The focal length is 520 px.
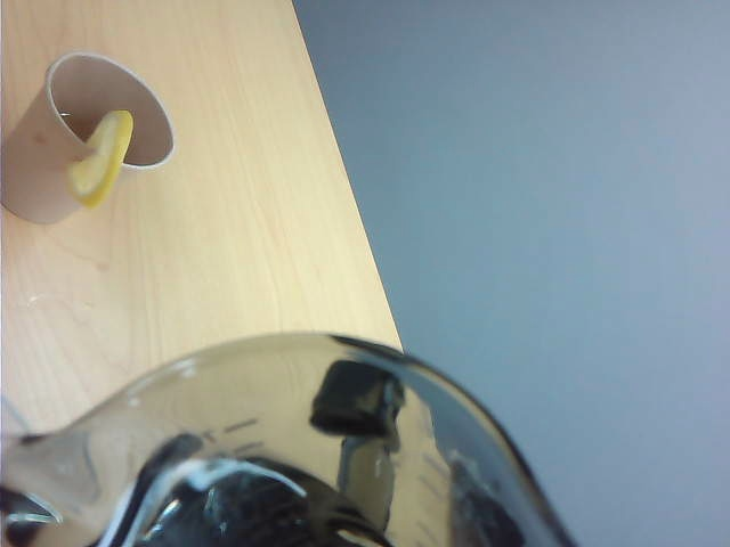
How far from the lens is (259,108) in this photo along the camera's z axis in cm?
59.8

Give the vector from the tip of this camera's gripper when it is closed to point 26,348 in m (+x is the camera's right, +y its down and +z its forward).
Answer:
(-0.187, 0.006, 0.200)

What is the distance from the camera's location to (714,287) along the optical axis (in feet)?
1.641

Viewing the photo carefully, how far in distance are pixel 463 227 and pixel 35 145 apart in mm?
456

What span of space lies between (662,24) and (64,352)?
617 millimetres

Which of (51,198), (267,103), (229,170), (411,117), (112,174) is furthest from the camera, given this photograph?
(411,117)

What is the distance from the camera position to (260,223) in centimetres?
51.6

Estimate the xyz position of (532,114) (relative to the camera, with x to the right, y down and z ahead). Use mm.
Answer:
(184, -180, 595)

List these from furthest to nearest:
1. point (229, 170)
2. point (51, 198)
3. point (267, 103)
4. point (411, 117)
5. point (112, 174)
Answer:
point (411, 117)
point (267, 103)
point (229, 170)
point (51, 198)
point (112, 174)

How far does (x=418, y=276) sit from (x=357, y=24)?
0.366 meters

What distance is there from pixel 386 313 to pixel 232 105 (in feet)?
0.991

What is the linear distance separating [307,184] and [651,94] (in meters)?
0.384

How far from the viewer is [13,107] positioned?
1.134ft

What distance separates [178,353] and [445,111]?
44.4 cm

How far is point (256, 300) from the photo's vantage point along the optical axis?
466 mm

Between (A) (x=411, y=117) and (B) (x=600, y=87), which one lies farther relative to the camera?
(A) (x=411, y=117)

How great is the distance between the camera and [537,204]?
58.6 cm

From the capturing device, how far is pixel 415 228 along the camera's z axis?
0.661 m

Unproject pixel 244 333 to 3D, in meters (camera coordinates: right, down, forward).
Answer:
(-0.107, 0.052, 0.439)

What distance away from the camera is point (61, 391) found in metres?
0.301

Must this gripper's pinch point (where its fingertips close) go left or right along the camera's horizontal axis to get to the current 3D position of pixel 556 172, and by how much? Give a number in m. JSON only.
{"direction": "right", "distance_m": 0.214}

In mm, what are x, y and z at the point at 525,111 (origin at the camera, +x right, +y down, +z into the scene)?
(177, -186, 600)

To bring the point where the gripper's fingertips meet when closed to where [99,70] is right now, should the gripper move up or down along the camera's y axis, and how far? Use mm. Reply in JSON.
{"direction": "up", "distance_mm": 155}

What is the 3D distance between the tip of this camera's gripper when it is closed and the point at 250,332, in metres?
0.363

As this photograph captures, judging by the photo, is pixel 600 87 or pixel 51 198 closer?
pixel 51 198

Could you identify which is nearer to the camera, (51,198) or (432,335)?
(51,198)

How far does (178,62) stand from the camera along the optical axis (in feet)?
1.673
